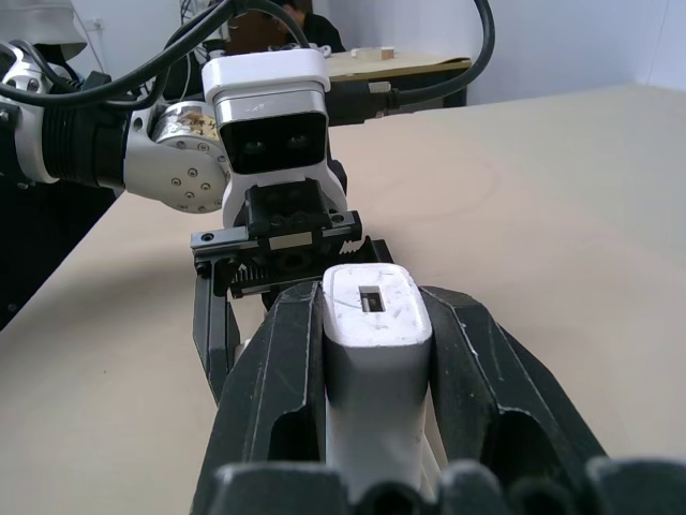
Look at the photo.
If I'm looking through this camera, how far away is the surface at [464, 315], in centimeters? I'd estimate 7.7 cm.
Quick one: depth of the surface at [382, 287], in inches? The camera is 3.8 in from the surface at [382, 287].
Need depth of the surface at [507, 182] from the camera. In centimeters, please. The surface at [507, 182] sits about 38.4 cm away.
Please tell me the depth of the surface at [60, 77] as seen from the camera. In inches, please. It's about 8.9 in away.
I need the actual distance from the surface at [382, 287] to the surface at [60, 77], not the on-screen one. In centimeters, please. Roughly 23.0 cm in a straight line.
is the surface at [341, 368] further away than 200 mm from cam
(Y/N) N.
